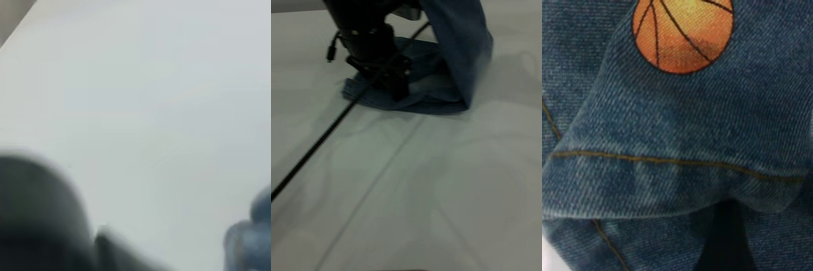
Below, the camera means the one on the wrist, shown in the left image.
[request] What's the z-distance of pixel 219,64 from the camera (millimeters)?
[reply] Roughly 571 millimeters from the viewpoint.
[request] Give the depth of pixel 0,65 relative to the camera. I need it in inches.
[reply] Depth: 32.3 inches.
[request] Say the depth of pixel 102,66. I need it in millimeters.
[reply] Roughly 683 millimeters from the viewpoint.
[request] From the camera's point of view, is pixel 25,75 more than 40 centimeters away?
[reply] yes
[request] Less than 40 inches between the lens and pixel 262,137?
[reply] yes
